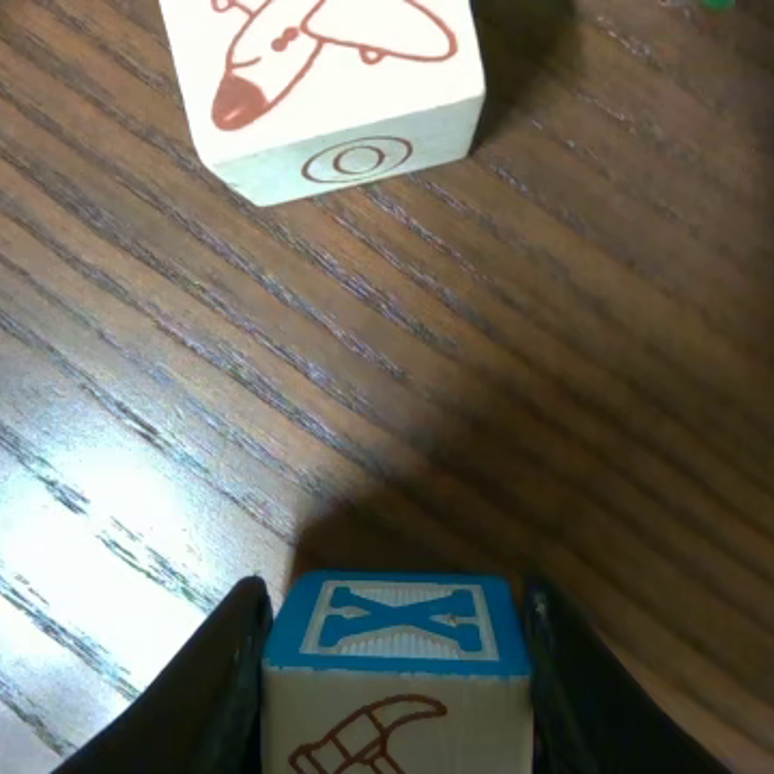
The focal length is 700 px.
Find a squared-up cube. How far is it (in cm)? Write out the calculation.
Location: (394, 656)
Opposite edges: (263, 672), (529, 672)
Span in the image = 529 − 263 = 266 px
Real span ≈ 2.9 cm
Depth = focal length × real span ÷ span in the image = 700 × 2.9 ÷ 266 = 7.6 cm
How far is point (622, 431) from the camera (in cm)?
10.1
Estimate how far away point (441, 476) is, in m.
0.103
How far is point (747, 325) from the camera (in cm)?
9.9
